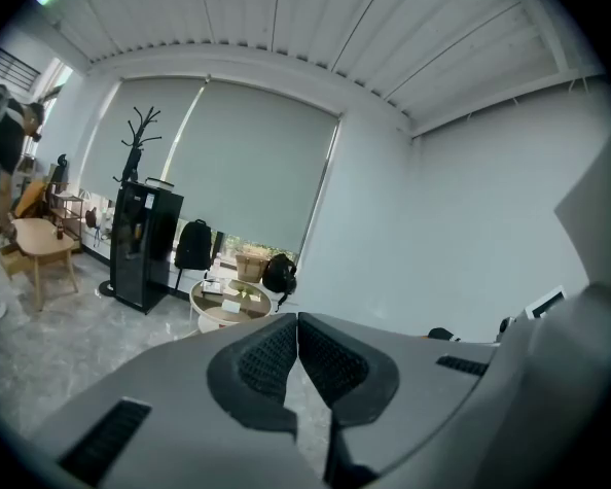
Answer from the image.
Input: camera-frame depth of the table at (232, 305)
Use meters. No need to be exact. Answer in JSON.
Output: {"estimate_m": 0.9}
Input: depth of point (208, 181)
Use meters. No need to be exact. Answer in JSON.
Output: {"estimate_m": 1.5}
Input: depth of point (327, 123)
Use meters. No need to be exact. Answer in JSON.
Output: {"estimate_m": 1.7}
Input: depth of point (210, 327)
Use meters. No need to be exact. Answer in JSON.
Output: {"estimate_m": 1.0}
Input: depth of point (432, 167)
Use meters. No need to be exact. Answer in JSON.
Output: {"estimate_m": 1.5}
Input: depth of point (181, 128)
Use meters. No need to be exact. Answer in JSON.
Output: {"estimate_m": 1.3}
